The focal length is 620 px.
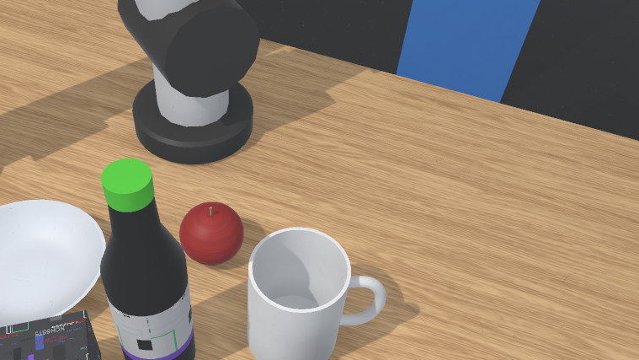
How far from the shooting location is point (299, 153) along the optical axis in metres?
0.74

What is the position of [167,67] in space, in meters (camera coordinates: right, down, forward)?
(-0.145, -0.107, 0.601)

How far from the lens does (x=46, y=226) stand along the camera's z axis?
62.0cm

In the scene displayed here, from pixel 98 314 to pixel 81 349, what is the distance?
104 mm

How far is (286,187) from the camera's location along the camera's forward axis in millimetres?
702

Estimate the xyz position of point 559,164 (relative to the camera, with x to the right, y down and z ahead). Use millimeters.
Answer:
(299, -19, 770)

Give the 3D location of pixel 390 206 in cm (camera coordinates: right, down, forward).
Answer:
(7.9, 3.0, 69.6)

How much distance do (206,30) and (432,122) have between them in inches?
13.07

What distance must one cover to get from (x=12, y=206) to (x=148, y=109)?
0.597 ft

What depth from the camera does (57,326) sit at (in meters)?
0.48

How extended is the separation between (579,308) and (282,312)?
0.33 meters

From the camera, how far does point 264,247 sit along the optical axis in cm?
52.2

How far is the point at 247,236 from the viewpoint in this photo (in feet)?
2.13

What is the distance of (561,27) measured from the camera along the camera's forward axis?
8.071 feet

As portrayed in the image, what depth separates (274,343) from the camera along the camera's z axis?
1.692ft

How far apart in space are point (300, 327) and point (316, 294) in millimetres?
101

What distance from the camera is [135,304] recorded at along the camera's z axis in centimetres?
43.8
